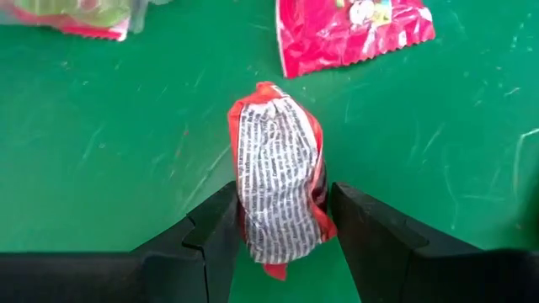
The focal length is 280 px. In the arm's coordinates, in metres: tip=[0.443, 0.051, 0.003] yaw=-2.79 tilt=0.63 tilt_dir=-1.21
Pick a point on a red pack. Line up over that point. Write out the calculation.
Red pack: at (287, 224)
Spot straight below the gripper: (294, 197)
Offset right in the image ≈ -0.004 m
Offset up in the image ≈ -0.010 m
Image right, in the arm's axes = (cos(yaw), sin(yaw)) = (cos(-2.79), sin(-2.79)) = (-0.939, -0.344)
Image up, in the arm's axes = (-sin(yaw), cos(yaw)) = (0.344, -0.939)
Move = offset right × image right + offset up × image up = -0.004 × (-0.939, -0.344) + (-0.010) × (0.344, -0.939) = (0.000, 0.011) m
Target = tip + move = (0.443, 0.051) + (0.000, 0.011) = (0.443, 0.062) m
Length of the move = √(0.000² + 0.011²) = 0.011 m
Lined up to begin with (within 0.02 m)? 0.011 < 0.02, so yes
